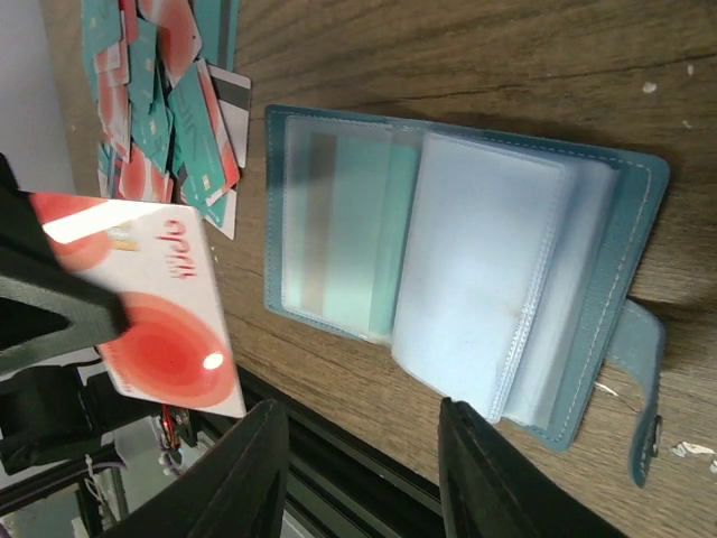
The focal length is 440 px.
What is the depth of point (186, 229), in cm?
11.9
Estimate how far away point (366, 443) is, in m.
0.246
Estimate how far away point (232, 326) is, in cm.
33.7
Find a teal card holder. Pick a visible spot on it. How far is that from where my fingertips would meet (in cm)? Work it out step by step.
Where the fingertips would meet: pixel (363, 426), depth ≈ 9.5 cm
Teal card holder: pixel (352, 271), depth ≈ 19.9 cm
Ahead = object depth - fingertip depth = 19.9 - 9.5 = 10.4 cm
Right of the fingertips ≈ -0.3 cm
Down from the fingertips ≈ -3.3 cm
Total distance = sqrt(ahead^2 + right^2 + down^2) = sqrt(10.4^2 + (-0.3)^2 + (-3.3)^2) = 10.9 cm
